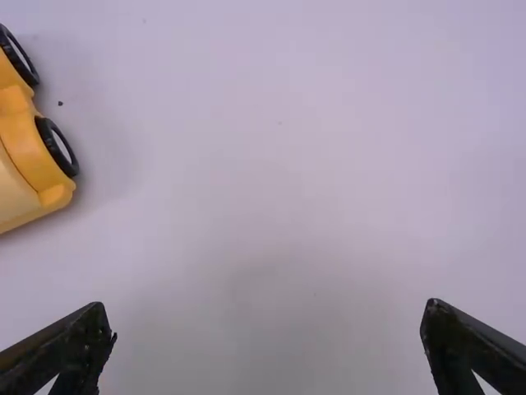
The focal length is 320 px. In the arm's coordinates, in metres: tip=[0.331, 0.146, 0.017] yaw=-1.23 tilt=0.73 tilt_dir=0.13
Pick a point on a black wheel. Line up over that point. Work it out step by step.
Black wheel: at (44, 127)
Spot straight below the gripper: (245, 307)
Error right in the picture ~ -0.082 m
Error up in the picture ~ 0.070 m
Picture right, in the arm's axes = (cos(yaw), sin(yaw)) = (cos(-1.23), sin(-1.23)) = (0.334, -0.942)
Picture up, in the arm's axes = (-sin(yaw), cos(yaw)) = (0.942, 0.334)
Move = error right * picture right + error up * picture up = -0.082 * (0.334, -0.942) + 0.070 * (0.942, 0.334) = (0.039, 0.101) m
New position = tip + move = (0.331, 0.146) + (0.039, 0.101) = (0.370, 0.247) m
Length of the move = sqrt(0.039**2 + 0.101**2) = 0.108 m
Lined up before the move (within 0.02 m)? 0.108 >= 0.02, so no
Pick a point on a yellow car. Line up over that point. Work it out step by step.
Yellow car: at (39, 164)
Spot straight below the gripper: (245, 307)
Error right in the picture ~ -0.082 m
Error up in the picture ~ 0.054 m
Picture right, in the arm's axes = (cos(yaw), sin(yaw)) = (cos(-1.23), sin(-1.23)) = (0.334, -0.942)
Picture up, in the arm's axes = (-sin(yaw), cos(yaw)) = (0.942, 0.334)
Move = error right * picture right + error up * picture up = -0.082 * (0.334, -0.942) + 0.054 * (0.942, 0.334) = (0.023, 0.095) m
New position = tip + move = (0.331, 0.146) + (0.023, 0.095) = (0.354, 0.241) m
Length of the move = sqrt(0.023**2 + 0.095**2) = 0.098 m
Lined up before the move (within 0.02 m)? 0.098 >= 0.02, so no
